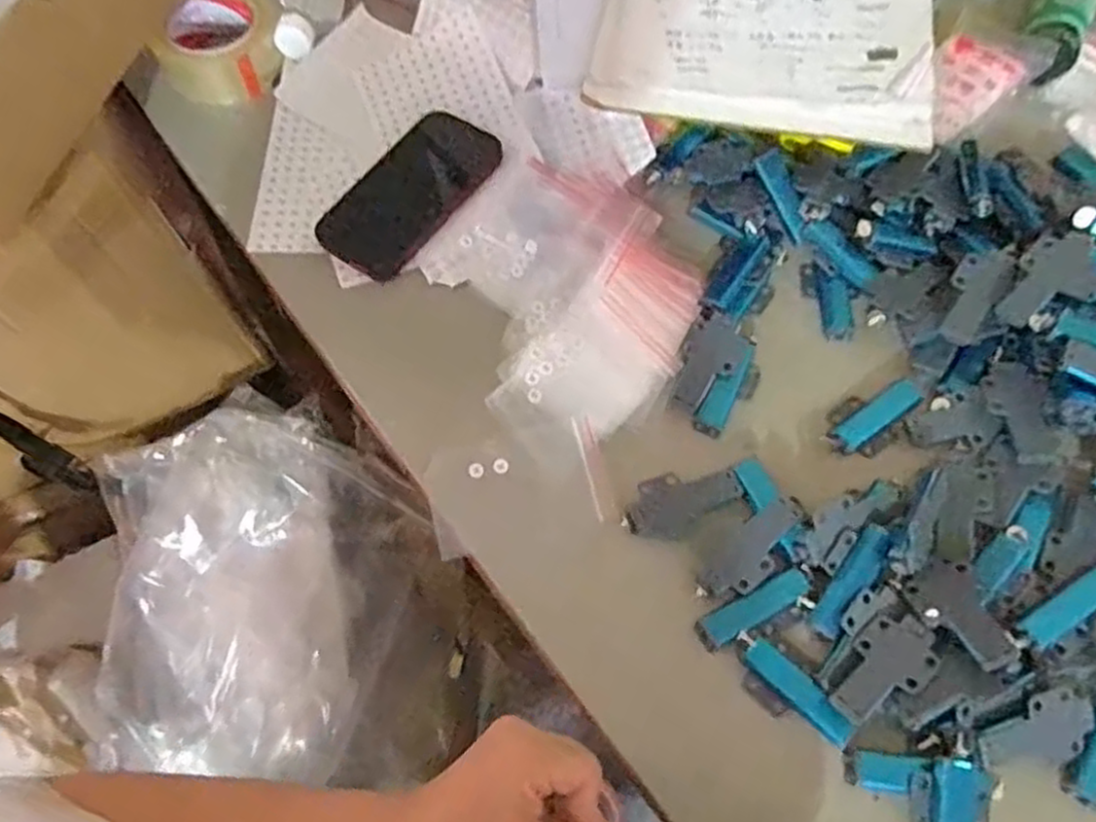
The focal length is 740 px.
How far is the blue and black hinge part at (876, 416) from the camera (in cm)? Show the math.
Edge pixels: (833, 446), (923, 384)
Actual size across the view ≈ 7.7 cm
Size in the image = √((923 - 833)² + (446 - 384)²) = 109 px
Depth = focal length · actual size / size in the image = 740 · 7.7 / 109 = 52.3 cm
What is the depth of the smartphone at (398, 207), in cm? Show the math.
Edge pixels: (473, 125), (344, 263)
Actual size across the view ≈ 15.6 cm
Size in the image = √((473 - 344)² + (263 - 125)²) = 189 px
Depth = focal length · actual size / size in the image = 740 · 15.6 / 189 = 61.1 cm
